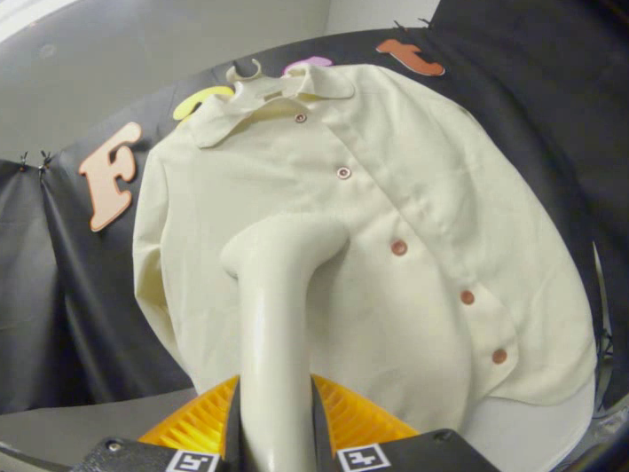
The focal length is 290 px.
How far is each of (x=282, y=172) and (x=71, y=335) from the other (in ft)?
2.310

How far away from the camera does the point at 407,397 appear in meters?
0.188

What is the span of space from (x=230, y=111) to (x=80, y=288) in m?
0.683

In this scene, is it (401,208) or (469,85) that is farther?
(469,85)

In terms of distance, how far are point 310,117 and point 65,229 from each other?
0.816m

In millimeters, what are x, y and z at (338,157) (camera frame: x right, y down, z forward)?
(26, -92, 288)

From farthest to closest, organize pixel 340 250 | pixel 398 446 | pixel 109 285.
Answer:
pixel 109 285 → pixel 340 250 → pixel 398 446

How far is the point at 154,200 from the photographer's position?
0.960 ft

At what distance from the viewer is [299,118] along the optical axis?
31.2cm

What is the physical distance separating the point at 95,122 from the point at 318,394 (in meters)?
1.313

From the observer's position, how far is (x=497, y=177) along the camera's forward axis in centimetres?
27.2

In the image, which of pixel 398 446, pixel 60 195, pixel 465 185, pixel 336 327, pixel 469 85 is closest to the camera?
pixel 398 446

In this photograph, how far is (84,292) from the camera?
586mm

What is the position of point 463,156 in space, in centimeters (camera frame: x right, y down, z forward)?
(17.1, -10.4, 28.8)

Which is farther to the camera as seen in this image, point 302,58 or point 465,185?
point 302,58

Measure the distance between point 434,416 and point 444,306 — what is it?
0.347ft

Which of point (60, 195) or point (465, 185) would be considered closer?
point (465, 185)

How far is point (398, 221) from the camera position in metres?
0.253

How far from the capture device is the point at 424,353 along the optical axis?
7.93 inches

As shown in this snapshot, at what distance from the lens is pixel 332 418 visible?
0.297 feet

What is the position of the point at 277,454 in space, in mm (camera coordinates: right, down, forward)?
(-10, 90, 75)

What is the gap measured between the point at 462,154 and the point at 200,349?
1.154 ft

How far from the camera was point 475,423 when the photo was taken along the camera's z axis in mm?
171
